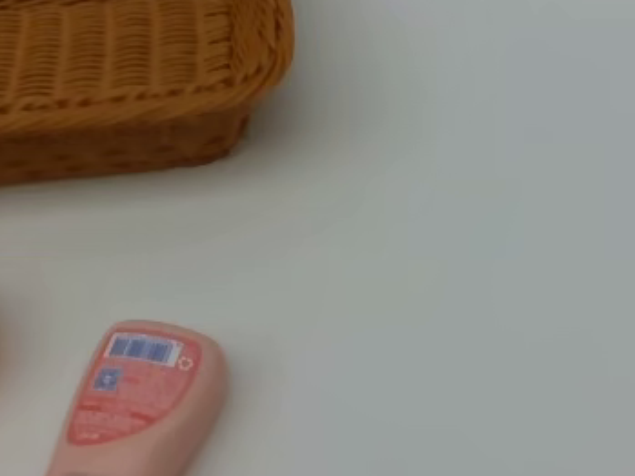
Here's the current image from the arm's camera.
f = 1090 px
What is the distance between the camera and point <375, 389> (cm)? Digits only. 41.5
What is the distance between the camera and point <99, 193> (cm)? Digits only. 50.4
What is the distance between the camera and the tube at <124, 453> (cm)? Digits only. 38.0
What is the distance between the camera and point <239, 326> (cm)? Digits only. 44.3
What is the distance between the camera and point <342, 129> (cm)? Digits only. 51.7
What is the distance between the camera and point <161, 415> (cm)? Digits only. 39.1
